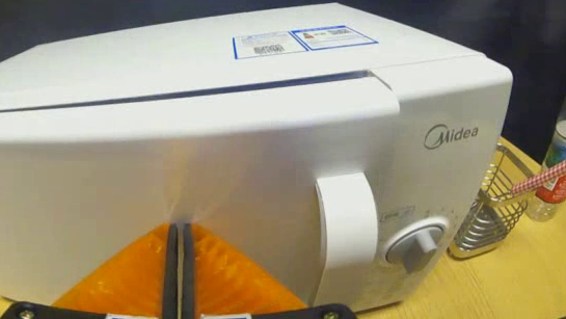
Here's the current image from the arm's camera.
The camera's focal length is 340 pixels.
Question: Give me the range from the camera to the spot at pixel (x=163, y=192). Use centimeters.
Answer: ~13.0 centimeters

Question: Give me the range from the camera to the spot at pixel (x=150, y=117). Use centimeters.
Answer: ~11.5 centimeters

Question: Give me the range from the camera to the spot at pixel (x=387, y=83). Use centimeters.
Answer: ~12.7 centimeters

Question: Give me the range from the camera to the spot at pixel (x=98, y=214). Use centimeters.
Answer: ~13.6 centimeters

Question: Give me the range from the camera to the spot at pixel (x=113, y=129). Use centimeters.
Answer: ~11.1 centimeters

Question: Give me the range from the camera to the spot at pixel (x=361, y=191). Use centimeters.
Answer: ~13.1 centimeters

